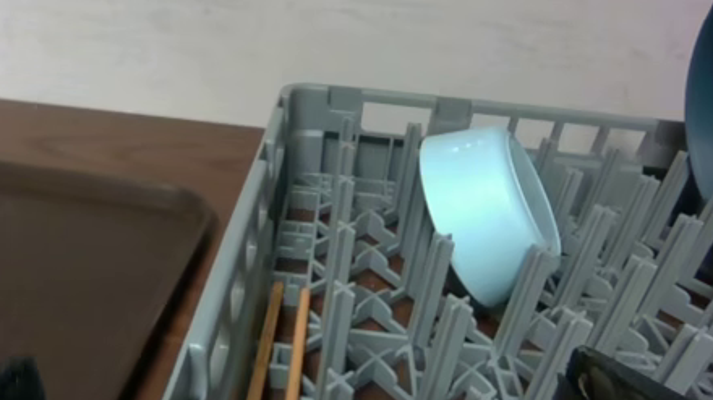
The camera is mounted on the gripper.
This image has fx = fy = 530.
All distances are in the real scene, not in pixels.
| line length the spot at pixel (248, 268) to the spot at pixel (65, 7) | 17.8 inches |
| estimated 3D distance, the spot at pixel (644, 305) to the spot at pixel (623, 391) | 13.3 inches |
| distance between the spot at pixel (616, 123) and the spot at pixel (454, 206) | 9.4 inches |
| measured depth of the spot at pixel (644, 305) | 14.9 inches |
